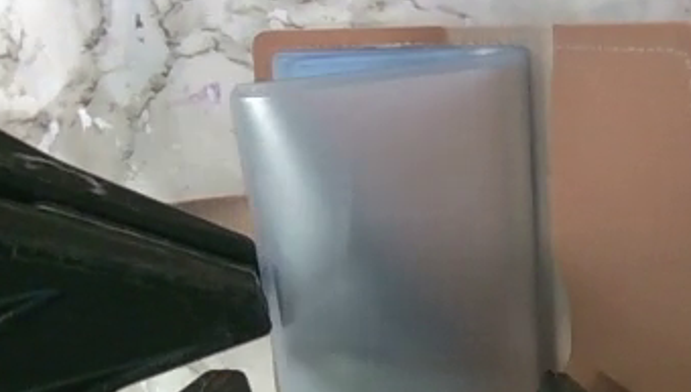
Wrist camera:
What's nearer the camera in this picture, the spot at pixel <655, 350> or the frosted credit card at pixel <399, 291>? The spot at pixel <655, 350>.
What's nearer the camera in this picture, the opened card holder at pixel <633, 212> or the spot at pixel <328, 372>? The opened card holder at pixel <633, 212>.
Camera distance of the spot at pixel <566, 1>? About 17.1 centimetres.
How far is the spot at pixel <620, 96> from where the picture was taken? About 12.8 centimetres.
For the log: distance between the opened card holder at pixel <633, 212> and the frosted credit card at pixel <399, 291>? About 5.3 centimetres.
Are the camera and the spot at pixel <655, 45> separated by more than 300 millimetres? No.
